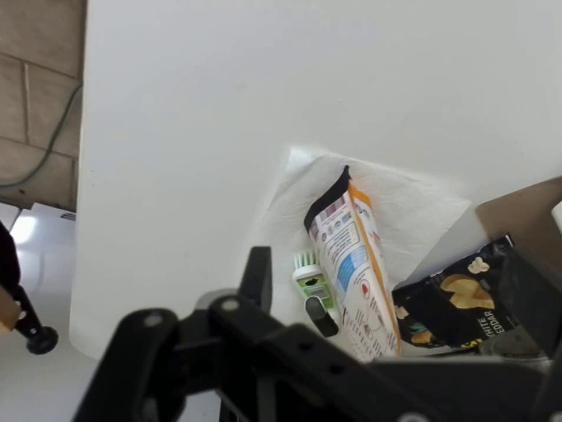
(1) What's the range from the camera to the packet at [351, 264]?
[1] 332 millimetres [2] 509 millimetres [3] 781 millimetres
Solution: 1
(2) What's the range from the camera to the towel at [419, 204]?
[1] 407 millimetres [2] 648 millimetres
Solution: 1
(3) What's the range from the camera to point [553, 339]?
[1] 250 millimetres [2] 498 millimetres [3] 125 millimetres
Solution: 3
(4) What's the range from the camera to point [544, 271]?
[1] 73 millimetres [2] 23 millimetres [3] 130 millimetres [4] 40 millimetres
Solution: 3
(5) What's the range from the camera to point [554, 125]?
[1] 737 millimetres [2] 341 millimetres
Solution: 2
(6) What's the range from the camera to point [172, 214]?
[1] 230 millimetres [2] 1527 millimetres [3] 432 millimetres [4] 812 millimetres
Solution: 3
